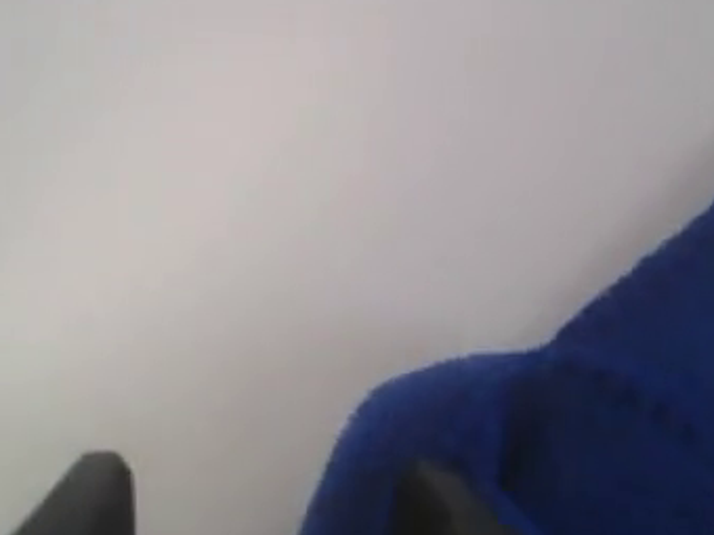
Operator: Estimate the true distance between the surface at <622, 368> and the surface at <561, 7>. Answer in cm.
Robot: 6 centimeters
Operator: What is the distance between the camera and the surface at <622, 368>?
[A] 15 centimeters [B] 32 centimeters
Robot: [A]
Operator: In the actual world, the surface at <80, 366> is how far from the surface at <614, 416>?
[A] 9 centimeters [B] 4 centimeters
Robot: [A]
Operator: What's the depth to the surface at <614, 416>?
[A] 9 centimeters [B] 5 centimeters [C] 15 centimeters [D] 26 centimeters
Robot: [C]
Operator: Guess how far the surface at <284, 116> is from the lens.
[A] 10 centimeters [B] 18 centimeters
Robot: [B]
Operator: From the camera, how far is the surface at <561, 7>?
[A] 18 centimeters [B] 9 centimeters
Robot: [A]
